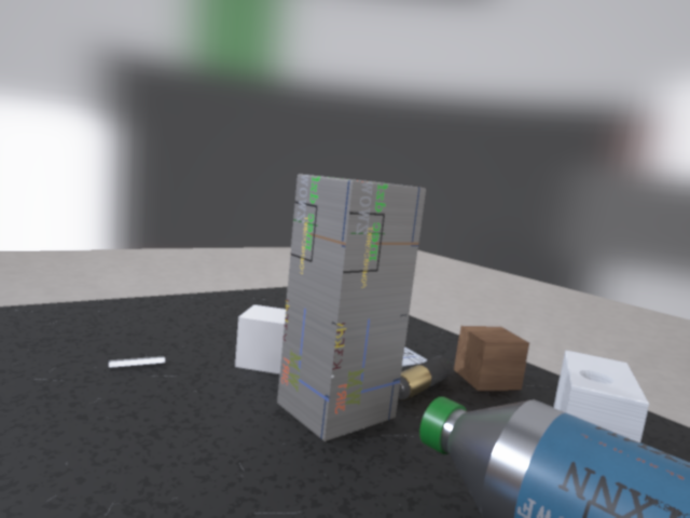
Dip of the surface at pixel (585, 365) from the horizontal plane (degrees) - 1°
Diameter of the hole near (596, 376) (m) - 0.022 metres
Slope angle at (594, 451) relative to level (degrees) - 24°
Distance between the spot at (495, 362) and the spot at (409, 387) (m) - 0.092 metres
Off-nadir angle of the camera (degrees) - 80°
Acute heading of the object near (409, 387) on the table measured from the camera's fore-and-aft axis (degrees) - 38°
